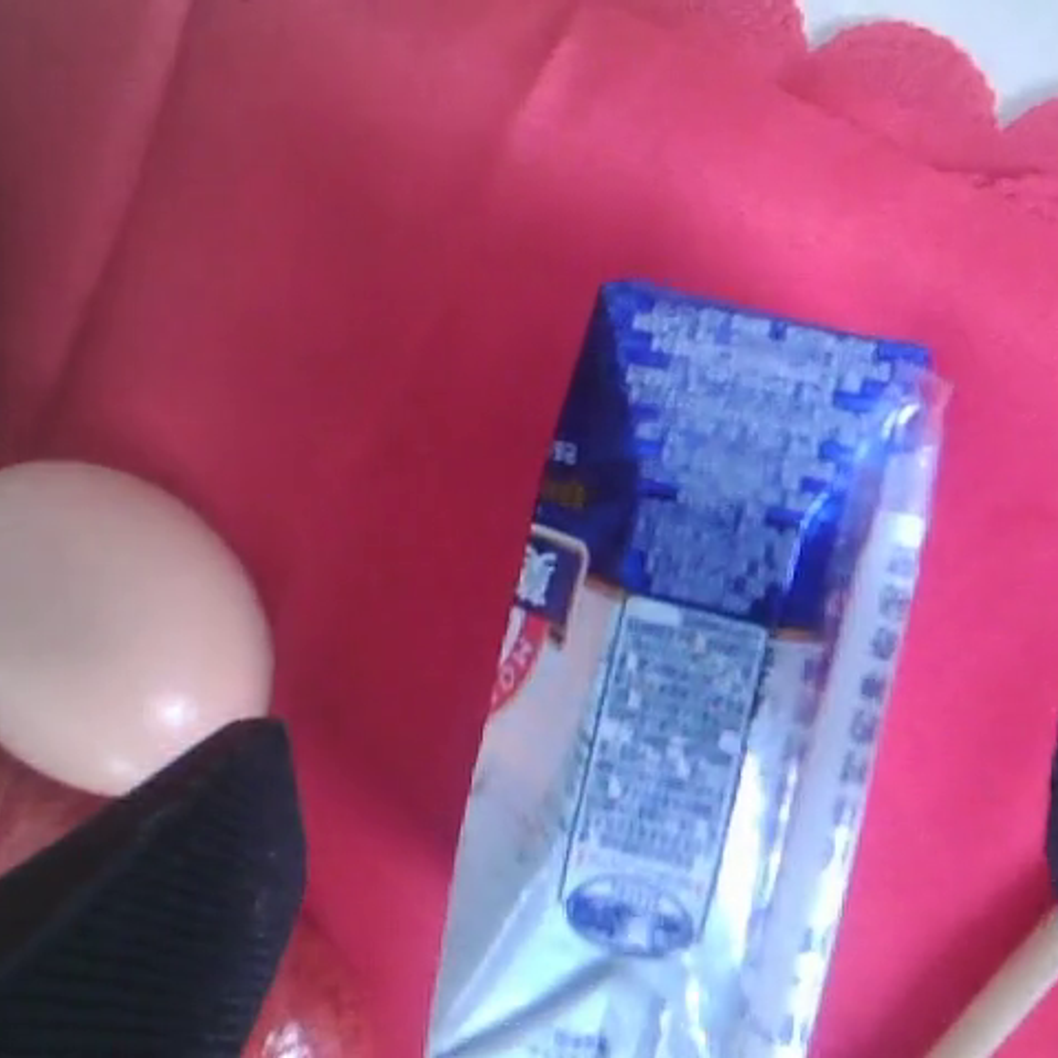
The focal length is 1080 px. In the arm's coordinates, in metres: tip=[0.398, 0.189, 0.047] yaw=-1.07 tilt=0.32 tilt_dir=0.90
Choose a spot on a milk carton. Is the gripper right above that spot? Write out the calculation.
Milk carton: pixel (708, 664)
Going straight down, the gripper lands at: (683, 758)
Error right in the image ≈ 0.003 m
Error up in the image ≈ 0.011 m
Image right, in the arm's axes = (cos(yaw), sin(yaw)) = (cos(-1.07), sin(-1.07)) = (0.480, -0.877)
Image up, in the arm's axes = (-sin(yaw), cos(yaw)) = (0.877, 0.480)
Move = error right × image right + error up × image up = 0.003 × (0.480, -0.877) + 0.011 × (0.877, 0.480) = (0.011, 0.003) m
New position = tip + move = (0.398, 0.189) + (0.011, 0.003) = (0.409, 0.192) m
Distance to move = √(0.011² + 0.003²) = 0.011 m
Lined up (within 0.02 m)? 0.011 < 0.02, so yes
